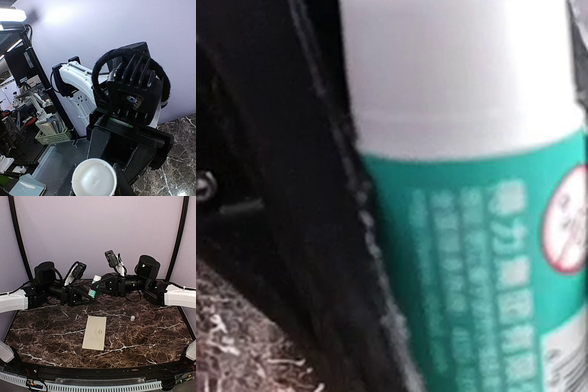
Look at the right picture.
> How far into the scene is the spot at pixel (x=374, y=196), counting from the camera?
Approximately 57 millimeters
> Give the 3D distance separating the stick near (x=488, y=313) and the spot at pixel (x=261, y=362).
Approximately 468 millimeters
> which of the spot at pixel (x=204, y=274) and the stick near (x=488, y=313) does the camera see from farther away
The spot at pixel (x=204, y=274)
> Report the point-to-point distance between the spot at pixel (x=484, y=367) and the spot at pixel (x=397, y=267).
Approximately 13 millimeters
> I need the actual distance from the spot at pixel (x=547, y=52) to the spot at pixel (x=204, y=274), not the on-screen one.
Approximately 528 millimeters
> need distance the spot at pixel (x=374, y=196) to the spot at pixel (x=585, y=99)
Approximately 26 millimeters
> What depth does the camera see the spot at pixel (x=547, y=52) at?
Approximately 51 millimeters
> Next: the spot at pixel (x=484, y=367) or the spot at pixel (x=261, y=362), which is closer to the camera?
The spot at pixel (x=484, y=367)
